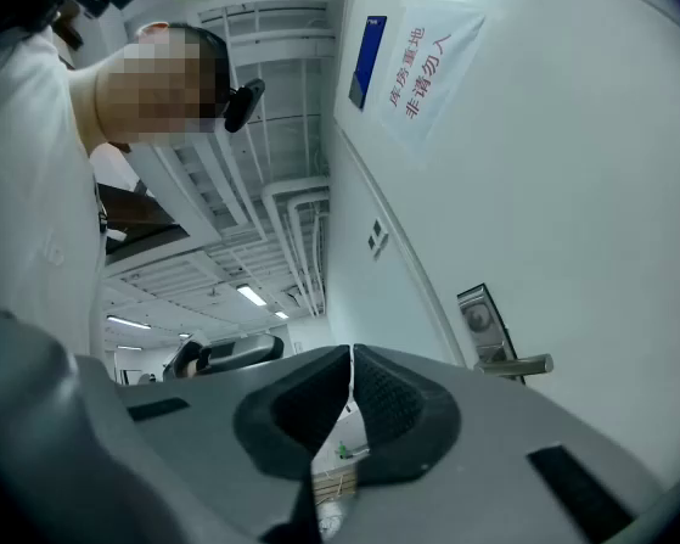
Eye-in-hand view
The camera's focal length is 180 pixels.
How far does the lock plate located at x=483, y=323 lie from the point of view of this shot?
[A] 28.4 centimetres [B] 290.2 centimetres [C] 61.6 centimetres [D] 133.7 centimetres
A
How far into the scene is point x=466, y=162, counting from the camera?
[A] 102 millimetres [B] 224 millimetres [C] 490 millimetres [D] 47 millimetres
B
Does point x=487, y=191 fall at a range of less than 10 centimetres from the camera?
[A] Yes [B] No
B
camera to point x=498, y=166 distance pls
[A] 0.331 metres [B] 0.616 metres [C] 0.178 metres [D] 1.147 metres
C
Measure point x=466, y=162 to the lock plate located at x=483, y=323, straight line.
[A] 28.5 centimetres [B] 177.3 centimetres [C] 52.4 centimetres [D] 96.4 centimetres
A
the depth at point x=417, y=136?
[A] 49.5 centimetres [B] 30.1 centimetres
B
